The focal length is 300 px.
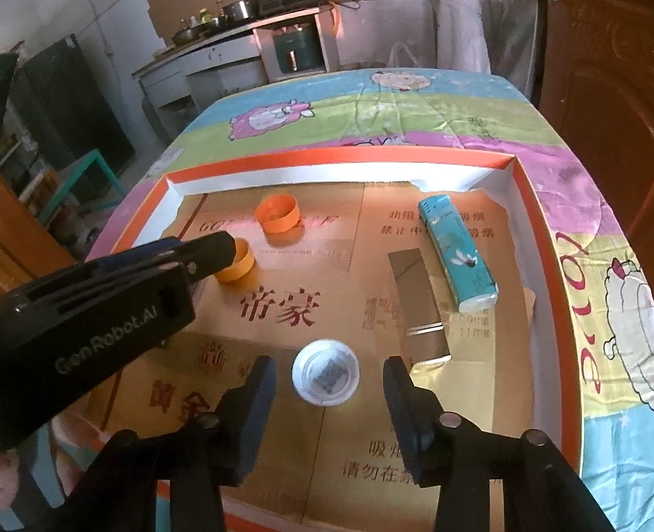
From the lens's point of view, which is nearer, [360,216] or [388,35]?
[360,216]

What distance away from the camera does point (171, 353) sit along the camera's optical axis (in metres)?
0.16

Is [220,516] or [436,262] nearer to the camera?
[220,516]

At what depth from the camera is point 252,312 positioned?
0.542 feet

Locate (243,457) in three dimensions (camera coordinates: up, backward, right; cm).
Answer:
(-5.2, -6.7, -2.3)

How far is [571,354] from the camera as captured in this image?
0.09 meters

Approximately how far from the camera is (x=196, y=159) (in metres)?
0.32

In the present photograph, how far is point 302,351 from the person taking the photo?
0.13 metres

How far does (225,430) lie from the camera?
2.81 inches

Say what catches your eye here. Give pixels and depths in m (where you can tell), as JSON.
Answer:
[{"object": "gold box", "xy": [415, 294], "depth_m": 0.133}, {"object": "orange-rimmed cardboard tray", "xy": [533, 207], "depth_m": 0.143}, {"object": "white cap", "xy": [325, 378], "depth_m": 0.128}, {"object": "teal lighter", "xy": [457, 255], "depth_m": 0.148}, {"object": "yellow-orange cap", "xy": [238, 260]}]

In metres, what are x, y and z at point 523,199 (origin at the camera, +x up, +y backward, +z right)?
(0.045, -0.156, 0.125)

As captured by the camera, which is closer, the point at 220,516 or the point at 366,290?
the point at 220,516

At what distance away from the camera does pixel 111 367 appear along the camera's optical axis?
0.179ft

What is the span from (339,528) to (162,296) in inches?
4.70

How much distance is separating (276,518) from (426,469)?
0.285ft

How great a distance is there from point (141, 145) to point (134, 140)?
0.10 meters

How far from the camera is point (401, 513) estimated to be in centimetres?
9.1

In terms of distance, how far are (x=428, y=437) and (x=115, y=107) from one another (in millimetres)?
2986
